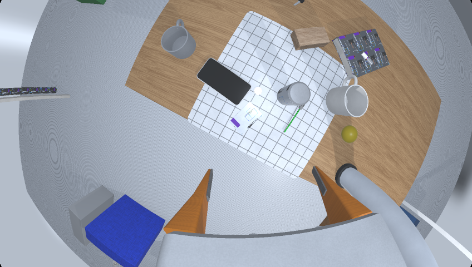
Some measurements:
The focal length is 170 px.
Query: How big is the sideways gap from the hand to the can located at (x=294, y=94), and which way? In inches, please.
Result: Maybe 3.9 inches to the right.
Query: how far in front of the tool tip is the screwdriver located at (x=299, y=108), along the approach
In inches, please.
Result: 13.0 inches or so.
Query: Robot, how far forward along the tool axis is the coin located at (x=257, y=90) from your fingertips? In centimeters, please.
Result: I'd say 35.9 centimeters.
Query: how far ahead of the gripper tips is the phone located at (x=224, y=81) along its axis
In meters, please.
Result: Looks like 0.367 meters.
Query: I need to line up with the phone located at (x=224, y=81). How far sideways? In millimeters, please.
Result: Best guess: 60 millimeters to the left.
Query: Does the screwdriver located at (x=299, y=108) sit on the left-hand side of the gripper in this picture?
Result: Nope.
